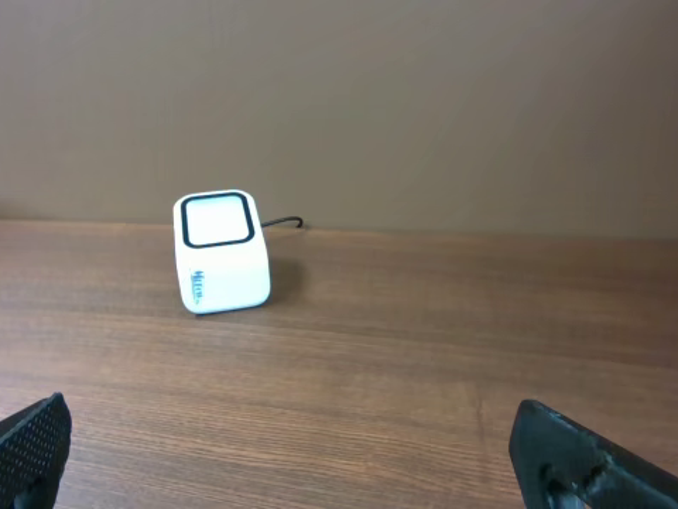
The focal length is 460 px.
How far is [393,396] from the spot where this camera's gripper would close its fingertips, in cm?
27.5

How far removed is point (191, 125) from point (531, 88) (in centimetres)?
41.2

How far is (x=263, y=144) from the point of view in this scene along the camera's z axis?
1.934 feet

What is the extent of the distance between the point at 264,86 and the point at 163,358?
34.7 centimetres

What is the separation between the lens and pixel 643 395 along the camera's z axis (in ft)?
1.198

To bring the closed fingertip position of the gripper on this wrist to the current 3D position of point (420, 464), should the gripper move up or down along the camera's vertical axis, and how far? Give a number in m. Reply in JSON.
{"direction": "down", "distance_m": 0.101}

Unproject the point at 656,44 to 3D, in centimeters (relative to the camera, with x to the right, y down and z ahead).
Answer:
(32.6, -21.8, 50.7)

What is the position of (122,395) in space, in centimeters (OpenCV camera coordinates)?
(-17.2, 11.2, 34.6)

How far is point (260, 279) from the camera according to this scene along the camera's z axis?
450mm

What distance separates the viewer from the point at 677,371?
0.391 metres

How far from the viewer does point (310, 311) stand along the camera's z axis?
1.496ft

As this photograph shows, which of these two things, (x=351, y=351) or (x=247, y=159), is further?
(x=247, y=159)

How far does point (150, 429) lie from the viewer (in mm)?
317

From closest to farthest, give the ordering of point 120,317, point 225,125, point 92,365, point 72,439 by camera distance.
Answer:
point 72,439, point 92,365, point 120,317, point 225,125

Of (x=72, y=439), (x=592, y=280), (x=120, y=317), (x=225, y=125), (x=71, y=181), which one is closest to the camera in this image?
(x=72, y=439)

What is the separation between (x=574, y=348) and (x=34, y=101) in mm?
705

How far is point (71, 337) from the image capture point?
409 millimetres

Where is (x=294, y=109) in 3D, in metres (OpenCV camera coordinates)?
(-0.056, -0.180, 0.566)

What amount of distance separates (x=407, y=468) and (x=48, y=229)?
1.987ft

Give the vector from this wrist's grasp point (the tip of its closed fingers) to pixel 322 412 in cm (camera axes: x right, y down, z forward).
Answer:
(-0.2, 8.2, 24.5)

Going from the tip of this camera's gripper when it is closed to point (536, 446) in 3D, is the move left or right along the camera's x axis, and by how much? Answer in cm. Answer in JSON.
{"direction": "right", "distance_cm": 4.7}

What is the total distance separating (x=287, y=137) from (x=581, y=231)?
39.1 centimetres

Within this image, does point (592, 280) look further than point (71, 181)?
No

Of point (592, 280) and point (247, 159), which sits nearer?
point (592, 280)

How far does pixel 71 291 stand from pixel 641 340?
565 millimetres

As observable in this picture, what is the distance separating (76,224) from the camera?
2.151 feet

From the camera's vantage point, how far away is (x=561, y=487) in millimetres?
84
